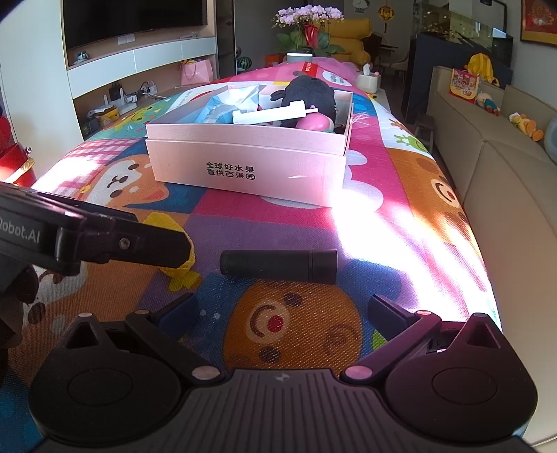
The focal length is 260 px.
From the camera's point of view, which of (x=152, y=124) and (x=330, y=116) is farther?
(x=330, y=116)

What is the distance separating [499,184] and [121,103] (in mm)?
2418

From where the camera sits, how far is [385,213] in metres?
0.221

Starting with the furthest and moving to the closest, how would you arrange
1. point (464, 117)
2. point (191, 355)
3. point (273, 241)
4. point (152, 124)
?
1. point (464, 117)
2. point (152, 124)
3. point (273, 241)
4. point (191, 355)

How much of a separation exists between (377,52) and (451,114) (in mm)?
2397

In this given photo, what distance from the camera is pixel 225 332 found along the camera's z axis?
0.140 m

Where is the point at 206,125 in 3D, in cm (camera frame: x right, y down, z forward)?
(-6.5, -9.4, 20.4)

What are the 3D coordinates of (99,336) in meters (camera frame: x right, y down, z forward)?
(-0.058, 0.032, 0.062)

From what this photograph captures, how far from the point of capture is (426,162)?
1.018ft

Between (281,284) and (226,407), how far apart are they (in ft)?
0.397

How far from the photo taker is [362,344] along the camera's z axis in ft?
0.437

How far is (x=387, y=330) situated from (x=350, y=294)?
0.184 feet

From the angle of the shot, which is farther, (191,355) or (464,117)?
(464,117)

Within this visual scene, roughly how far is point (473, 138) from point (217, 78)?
2.430m

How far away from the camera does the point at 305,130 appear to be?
18.7 cm

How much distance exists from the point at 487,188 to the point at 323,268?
40.85 inches

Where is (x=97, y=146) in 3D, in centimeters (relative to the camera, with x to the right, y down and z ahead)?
(-34.5, -16.5, 37.3)

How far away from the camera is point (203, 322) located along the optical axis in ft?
0.472

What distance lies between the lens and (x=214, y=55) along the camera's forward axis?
215.1cm

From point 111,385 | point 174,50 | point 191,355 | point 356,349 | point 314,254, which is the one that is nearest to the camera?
point 111,385

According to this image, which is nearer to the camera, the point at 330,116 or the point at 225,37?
the point at 330,116

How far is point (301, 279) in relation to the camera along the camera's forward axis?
158 millimetres

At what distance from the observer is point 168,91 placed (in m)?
2.036
